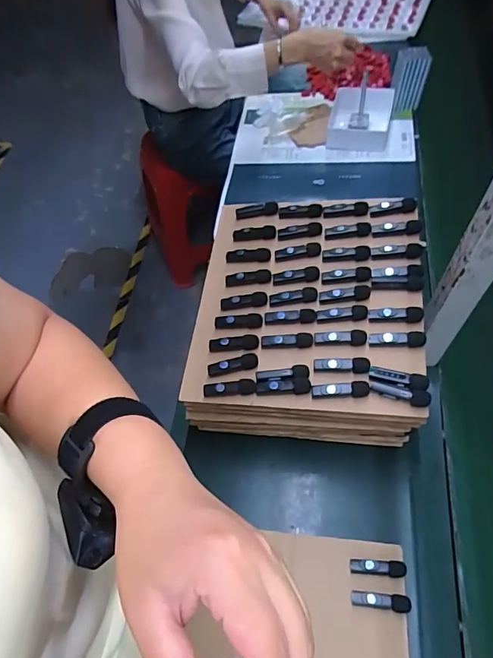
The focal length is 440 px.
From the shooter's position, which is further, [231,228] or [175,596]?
[231,228]

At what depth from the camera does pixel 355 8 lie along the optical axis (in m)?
1.260

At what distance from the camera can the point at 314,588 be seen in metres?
0.510

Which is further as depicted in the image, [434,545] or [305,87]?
[305,87]

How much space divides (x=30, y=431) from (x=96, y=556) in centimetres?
11.0

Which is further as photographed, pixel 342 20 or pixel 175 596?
pixel 342 20

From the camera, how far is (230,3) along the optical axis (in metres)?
1.289

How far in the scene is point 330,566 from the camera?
52.4cm

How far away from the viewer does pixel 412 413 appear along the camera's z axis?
0.496 m

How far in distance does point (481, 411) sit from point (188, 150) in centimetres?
105.0

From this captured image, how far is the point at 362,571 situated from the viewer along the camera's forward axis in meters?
0.514

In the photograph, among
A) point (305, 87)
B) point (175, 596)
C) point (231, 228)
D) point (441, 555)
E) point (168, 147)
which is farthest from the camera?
point (168, 147)

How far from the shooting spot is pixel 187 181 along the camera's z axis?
1415 millimetres

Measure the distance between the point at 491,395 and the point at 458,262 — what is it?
252 millimetres

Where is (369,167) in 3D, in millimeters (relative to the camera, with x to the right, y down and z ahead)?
(257, -334, 959)

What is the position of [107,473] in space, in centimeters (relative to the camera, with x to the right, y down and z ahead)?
(-8.5, 8.8, 25.6)

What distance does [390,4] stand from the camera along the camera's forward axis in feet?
4.079

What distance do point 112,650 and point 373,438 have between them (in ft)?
1.340

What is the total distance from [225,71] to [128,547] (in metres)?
0.940

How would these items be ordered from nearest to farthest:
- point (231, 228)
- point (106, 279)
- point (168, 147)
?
point (231, 228) → point (168, 147) → point (106, 279)

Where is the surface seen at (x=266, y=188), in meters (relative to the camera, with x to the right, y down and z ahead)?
(0.042, -0.306, 0.994)

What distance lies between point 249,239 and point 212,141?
723mm

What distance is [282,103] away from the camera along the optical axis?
44.52 inches
